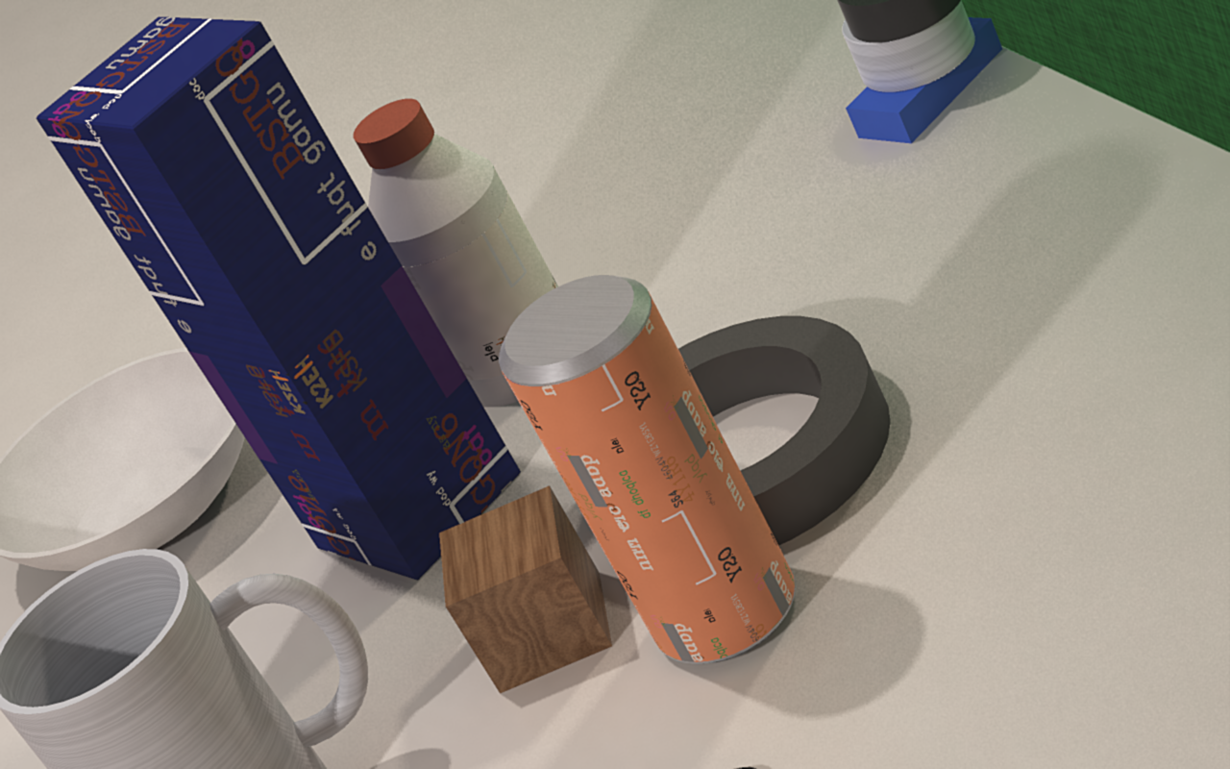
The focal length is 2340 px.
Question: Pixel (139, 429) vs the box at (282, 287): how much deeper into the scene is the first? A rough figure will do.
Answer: About 0.23 meters.

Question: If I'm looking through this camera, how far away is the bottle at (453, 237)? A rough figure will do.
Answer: About 0.93 meters.

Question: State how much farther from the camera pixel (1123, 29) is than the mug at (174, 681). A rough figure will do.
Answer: About 0.54 meters.

